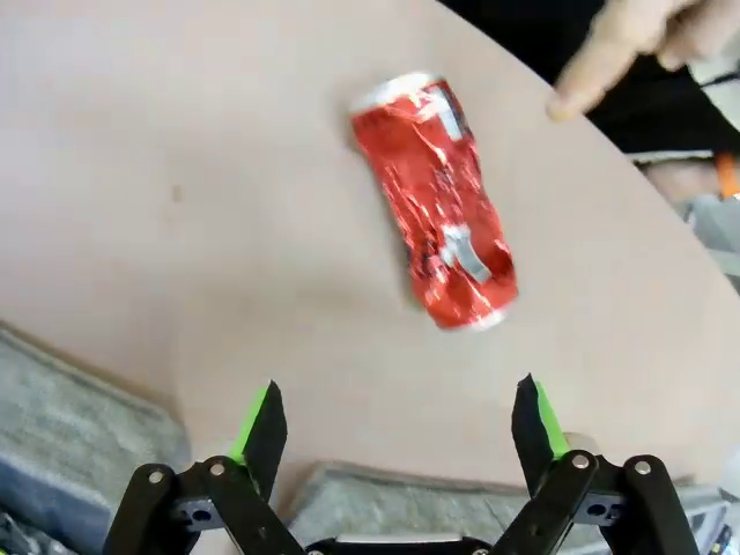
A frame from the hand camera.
Seen from the camera, point (x=28, y=312) lies at a depth of 17 cm.
The z-distance from the camera to the red can at (x=437, y=202) is 20 cm.
Point (x=443, y=495) is at a depth of 26 cm.
Seen from the camera, point (x=538, y=359) lies at a depth of 29 cm.
Checking point (x=155, y=396) against point (x=688, y=424), the one with less depth is point (x=155, y=396).
The distance from the camera to point (x=293, y=426) is 23 cm.
